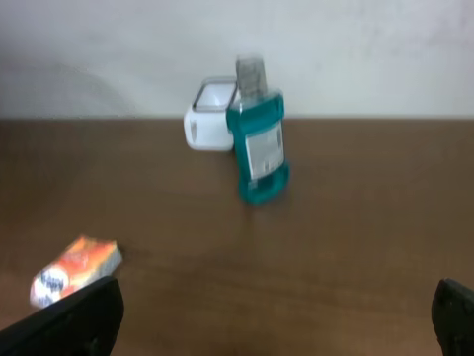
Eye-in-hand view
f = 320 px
The bottle lies ahead of the gripper tips, along the gripper axis, by 29.1 cm.
Projected onto the approach axis, the distance from the fingertips to the white printed label @ (264, 143) comes to 30.1 cm.
To center on the white printed label @ (264, 143), the arm must translate left.
Measured against the claw, the bottle lies left.
